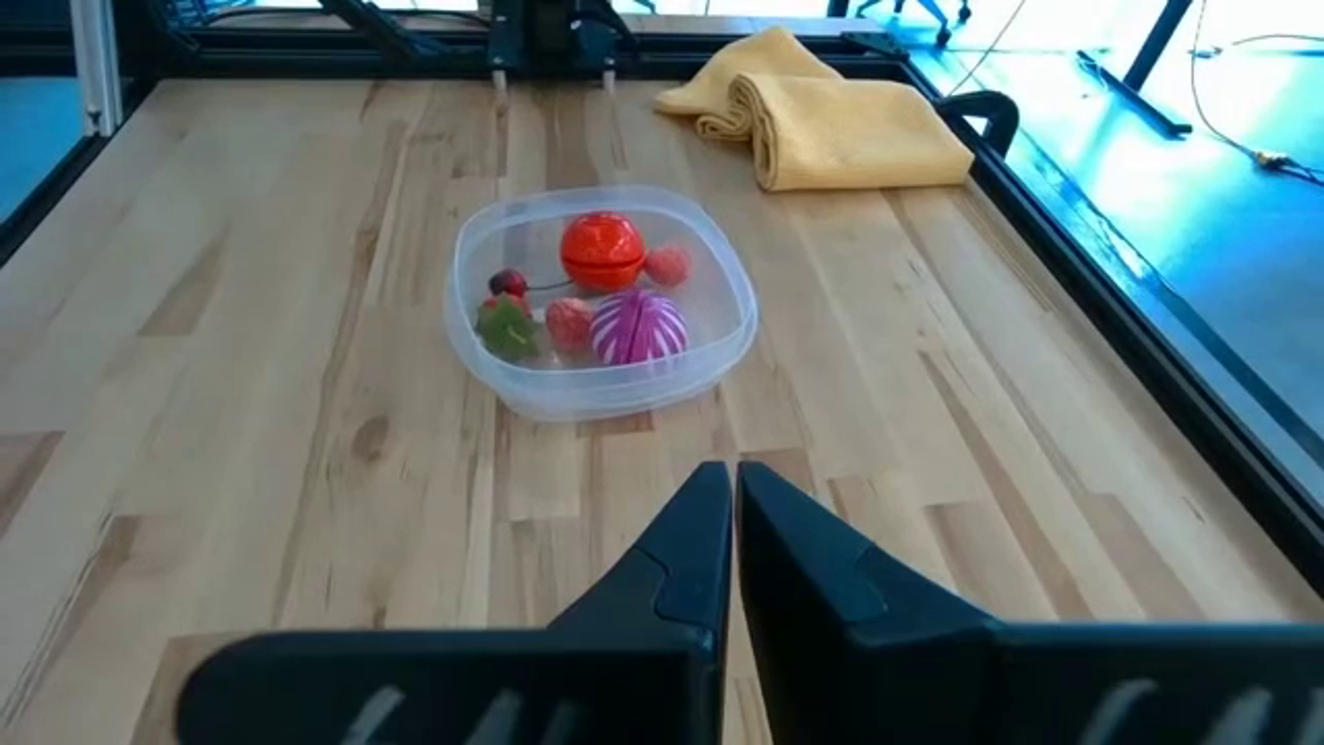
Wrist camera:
The real-world width of the pink dragon fruit at column 636, row 330 is close to 52 mm.
The z-distance from the camera to the red-pink fruit at column 567, row 311 is 398 mm.
In camera coordinates, the pink dragon fruit at column 636, row 330 has a depth of 378 mm.
